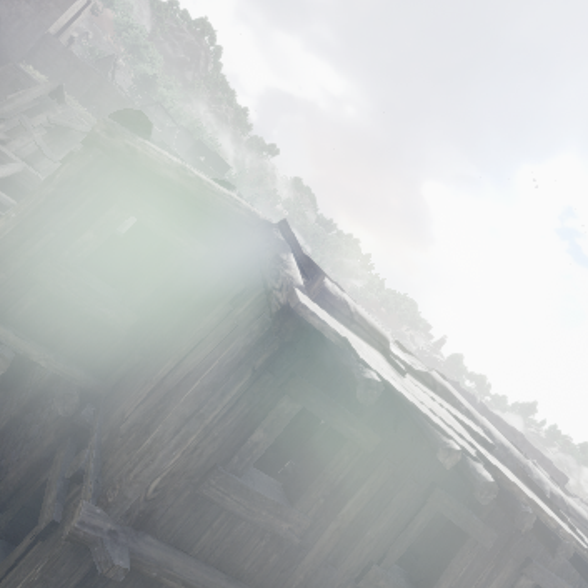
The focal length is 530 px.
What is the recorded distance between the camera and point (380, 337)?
18.3 ft

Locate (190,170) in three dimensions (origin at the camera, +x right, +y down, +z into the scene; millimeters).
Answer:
(-1314, -1594, 6743)

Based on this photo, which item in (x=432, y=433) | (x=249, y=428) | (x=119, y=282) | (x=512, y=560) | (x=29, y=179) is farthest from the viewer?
(x=29, y=179)

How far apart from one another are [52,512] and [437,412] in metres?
3.96

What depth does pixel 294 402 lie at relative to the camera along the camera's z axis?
17.8 ft

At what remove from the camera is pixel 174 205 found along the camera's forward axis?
267 inches

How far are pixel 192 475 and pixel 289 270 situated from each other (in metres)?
2.24

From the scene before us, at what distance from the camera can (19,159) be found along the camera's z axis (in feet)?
65.0

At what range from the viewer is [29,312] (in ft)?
21.5

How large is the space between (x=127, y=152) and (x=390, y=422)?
437 centimetres

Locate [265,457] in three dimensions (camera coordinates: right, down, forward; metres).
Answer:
(-0.40, 2.32, 7.96)

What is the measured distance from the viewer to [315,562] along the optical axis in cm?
606

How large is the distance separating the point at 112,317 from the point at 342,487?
11.3ft

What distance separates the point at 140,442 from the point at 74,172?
3164 mm

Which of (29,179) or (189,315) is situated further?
(29,179)

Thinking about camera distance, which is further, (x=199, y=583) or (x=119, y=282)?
(x=119, y=282)

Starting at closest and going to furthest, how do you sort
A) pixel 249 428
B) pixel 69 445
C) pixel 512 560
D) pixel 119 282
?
pixel 249 428, pixel 69 445, pixel 512 560, pixel 119 282

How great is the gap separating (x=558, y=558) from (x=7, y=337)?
6366 millimetres

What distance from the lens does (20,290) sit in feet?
21.2

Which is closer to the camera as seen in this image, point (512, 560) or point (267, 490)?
point (267, 490)

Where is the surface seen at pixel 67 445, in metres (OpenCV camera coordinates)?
(-2.66, 1.75, 6.59)

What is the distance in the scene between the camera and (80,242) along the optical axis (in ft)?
21.3

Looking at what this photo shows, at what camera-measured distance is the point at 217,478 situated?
5.29 meters
